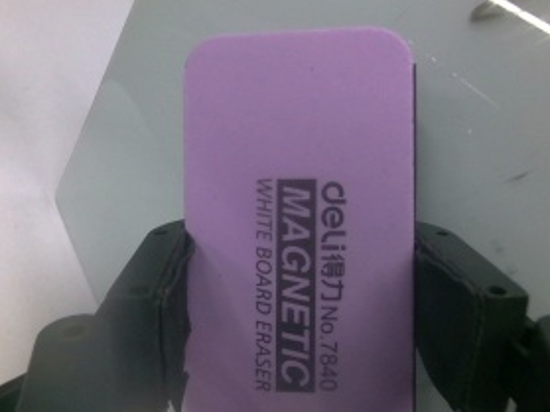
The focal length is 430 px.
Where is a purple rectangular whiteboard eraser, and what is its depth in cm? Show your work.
Location: (300, 97)
Endpoints: (196, 245), (412, 245)
Size in the image = 412 − 196 = 216 px
Real size ≈ 4.3 cm
Distance from the camera = focal length × real size ÷ size in the image = 430 × 4.3 ÷ 216 = 8.6 cm
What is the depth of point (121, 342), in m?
0.070
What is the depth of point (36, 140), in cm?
28.8
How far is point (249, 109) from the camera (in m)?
0.087
